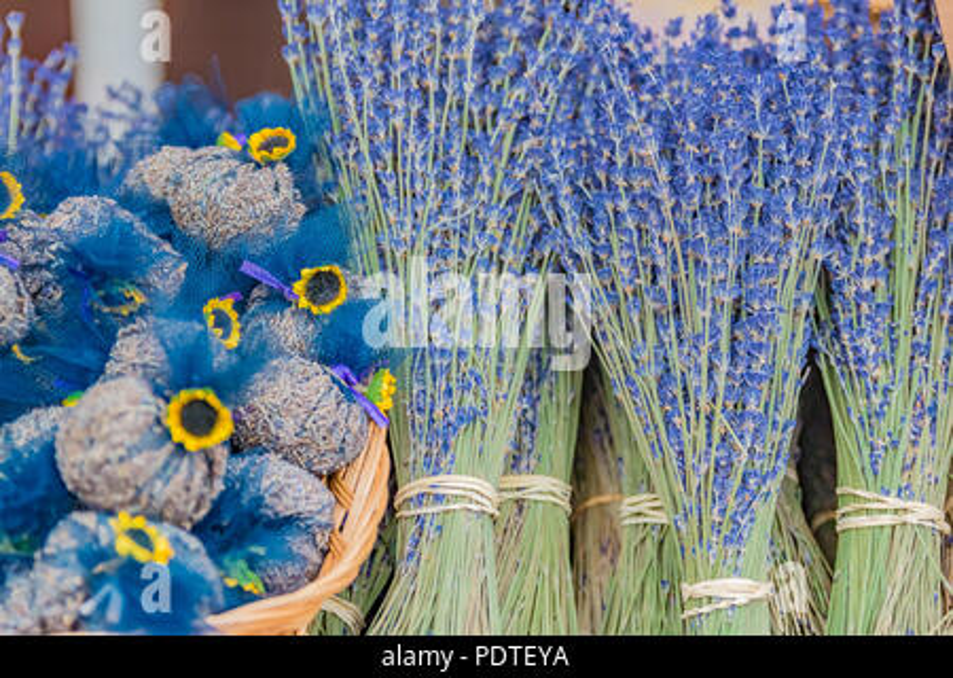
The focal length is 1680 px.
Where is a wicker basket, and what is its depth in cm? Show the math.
Pixel: (342, 549)
Edges: (263, 634), (386, 433)
Apparent span = √((386 - 263)² + (634 - 433)²) = 236 px
Actual span ≈ 9.2 cm
Depth = focal length · actual span / apparent span = 1680 · 9.2 / 236 = 65.5 cm
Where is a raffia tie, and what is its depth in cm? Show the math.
Pixel: (452, 490)
Edges: (394, 496), (496, 494)
Apparent span = √((496 - 394)² + (496 - 494)²) = 102 px
Actual span ≈ 4.2 cm
Depth = focal length · actual span / apparent span = 1680 · 4.2 / 102 = 69.2 cm
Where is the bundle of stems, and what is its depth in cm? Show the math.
Pixel: (538, 505)
Edges: (532, 634), (547, 354)
Apparent span = √((547 - 532)² + (634 - 354)²) = 280 px
Actual span ≈ 12.2 cm
Depth = focal length · actual span / apparent span = 1680 · 12.2 / 280 = 73.2 cm
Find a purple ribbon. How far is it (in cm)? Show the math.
Pixel: (358, 395)
Edges: (335, 365), (386, 426)
Apparent span = √((386 - 335)² + (426 - 365)²) = 80 px
Actual span ≈ 3.3 cm
Depth = focal length · actual span / apparent span = 1680 · 3.3 / 80 = 69.3 cm
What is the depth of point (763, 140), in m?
0.704
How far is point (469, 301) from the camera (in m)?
0.716
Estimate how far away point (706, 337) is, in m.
0.691
